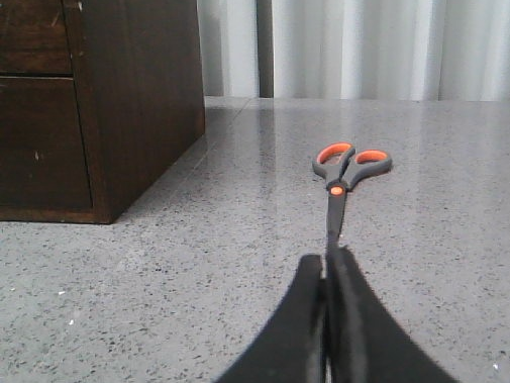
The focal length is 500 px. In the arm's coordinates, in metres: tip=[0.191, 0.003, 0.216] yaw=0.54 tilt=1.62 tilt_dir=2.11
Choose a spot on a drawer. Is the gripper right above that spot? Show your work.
Drawer: at (32, 23)
Where the gripper would land: below the image
Gap right in the image ≈ -0.192 m
Gap up in the image ≈ 0.235 m
Image right, in the arm's axes = (cos(yaw), sin(yaw)) = (cos(0.54), sin(0.54)) = (0.858, 0.514)
Image up, in the arm's axes = (-sin(yaw), cos(yaw)) = (-0.514, 0.858)
Move = gap right × image right + gap up × image up = -0.192 × (0.858, 0.514) + 0.235 × (-0.514, 0.858) = (-0.286, 0.103) m
Goal = tip + move = (0.191, 0.003) + (-0.286, 0.103) = (-0.095, 0.106) m
Distance to move = √((-0.286)² + 0.103²) = 0.304 m
Lined up (within 0.02 m)? 0.304 ≥ 0.02, so no
